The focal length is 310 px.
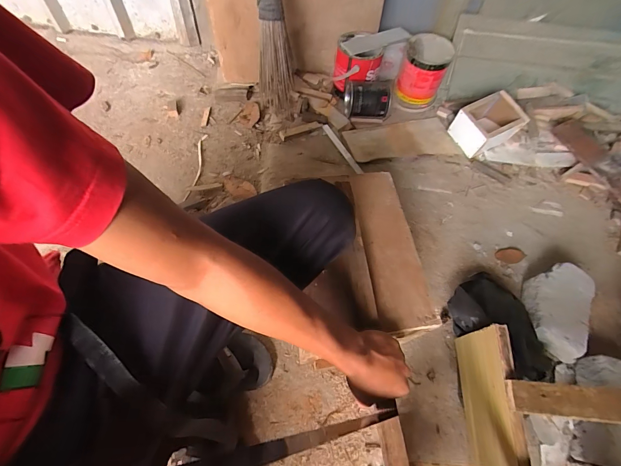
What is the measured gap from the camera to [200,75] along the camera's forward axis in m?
1.18

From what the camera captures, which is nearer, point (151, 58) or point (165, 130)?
point (165, 130)

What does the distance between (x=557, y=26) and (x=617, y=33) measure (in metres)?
0.19

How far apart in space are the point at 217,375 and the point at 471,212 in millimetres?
777

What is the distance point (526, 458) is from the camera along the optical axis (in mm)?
456

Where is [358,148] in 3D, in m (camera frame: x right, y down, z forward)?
(0.151, -0.265, 0.976)

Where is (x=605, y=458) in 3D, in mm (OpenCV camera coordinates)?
(549, 420, 580)

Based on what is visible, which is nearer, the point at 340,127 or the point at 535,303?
the point at 535,303

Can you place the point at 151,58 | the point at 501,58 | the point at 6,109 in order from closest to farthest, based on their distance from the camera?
the point at 6,109, the point at 501,58, the point at 151,58

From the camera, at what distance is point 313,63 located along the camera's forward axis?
3.683 feet

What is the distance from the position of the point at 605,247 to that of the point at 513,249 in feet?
0.87

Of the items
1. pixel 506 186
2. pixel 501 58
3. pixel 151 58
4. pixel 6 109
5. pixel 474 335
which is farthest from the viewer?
pixel 151 58

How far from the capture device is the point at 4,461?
11.27 inches

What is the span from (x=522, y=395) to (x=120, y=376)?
1.840 ft

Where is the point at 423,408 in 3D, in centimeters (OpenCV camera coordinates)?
(22.6, 35.3, 62.4)

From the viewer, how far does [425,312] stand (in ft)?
1.65

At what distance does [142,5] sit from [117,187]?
1.33 metres

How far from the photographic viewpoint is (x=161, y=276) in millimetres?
270

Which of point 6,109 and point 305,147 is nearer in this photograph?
point 6,109

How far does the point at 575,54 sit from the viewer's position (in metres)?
1.03

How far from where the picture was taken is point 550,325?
67.8 centimetres

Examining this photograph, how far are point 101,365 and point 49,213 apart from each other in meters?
0.22

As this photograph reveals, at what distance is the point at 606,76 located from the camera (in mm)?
1063
